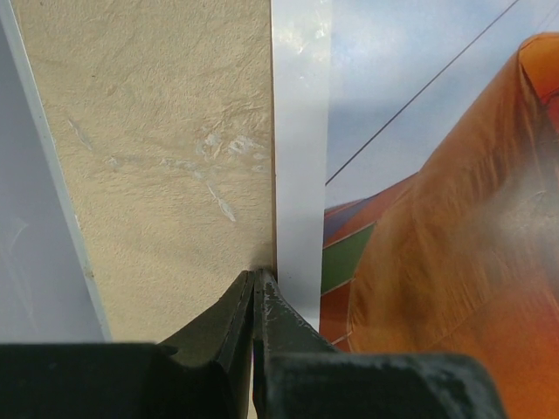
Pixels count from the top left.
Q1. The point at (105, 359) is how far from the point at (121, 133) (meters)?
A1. 0.126

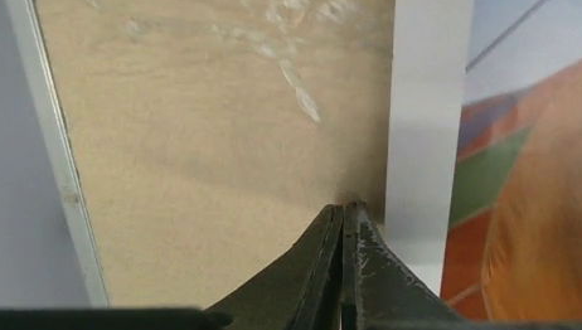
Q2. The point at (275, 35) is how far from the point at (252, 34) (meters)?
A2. 0.006

